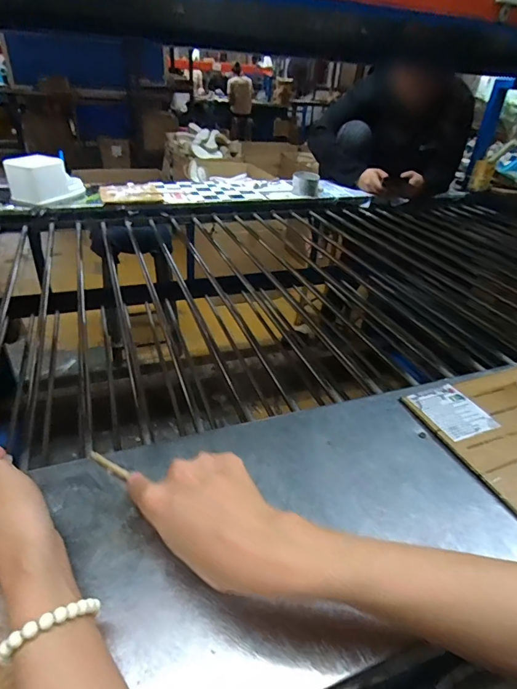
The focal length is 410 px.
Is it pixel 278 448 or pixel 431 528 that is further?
pixel 278 448

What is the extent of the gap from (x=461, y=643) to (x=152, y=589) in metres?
0.203

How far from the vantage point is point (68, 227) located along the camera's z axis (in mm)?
1126

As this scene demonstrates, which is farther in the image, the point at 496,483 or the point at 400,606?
the point at 496,483

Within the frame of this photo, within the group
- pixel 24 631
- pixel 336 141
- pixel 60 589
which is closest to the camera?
pixel 24 631

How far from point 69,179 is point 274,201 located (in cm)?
61.2

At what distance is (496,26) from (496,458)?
0.393 meters

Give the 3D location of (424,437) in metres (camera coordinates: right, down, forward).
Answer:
(0.184, 0.103, 0.450)

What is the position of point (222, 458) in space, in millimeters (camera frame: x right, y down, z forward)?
(-26, 84, 299)

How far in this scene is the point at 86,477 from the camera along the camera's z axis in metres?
0.377

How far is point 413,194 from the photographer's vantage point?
4.718ft

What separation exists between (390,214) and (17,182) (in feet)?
3.751

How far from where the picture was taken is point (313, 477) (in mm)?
390

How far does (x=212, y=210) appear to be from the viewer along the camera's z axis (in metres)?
1.242

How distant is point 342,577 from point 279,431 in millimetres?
207

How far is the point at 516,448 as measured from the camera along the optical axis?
0.429 m

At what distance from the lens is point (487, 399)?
50.3 centimetres

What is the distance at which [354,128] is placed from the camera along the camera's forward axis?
4.965ft

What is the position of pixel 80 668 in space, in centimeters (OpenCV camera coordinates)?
(-9.4, 17.2, 21.6)

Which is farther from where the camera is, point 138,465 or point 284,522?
point 138,465

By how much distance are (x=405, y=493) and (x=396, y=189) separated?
48.79 inches

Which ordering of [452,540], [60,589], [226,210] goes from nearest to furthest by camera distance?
[60,589]
[452,540]
[226,210]

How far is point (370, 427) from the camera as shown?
0.455 meters
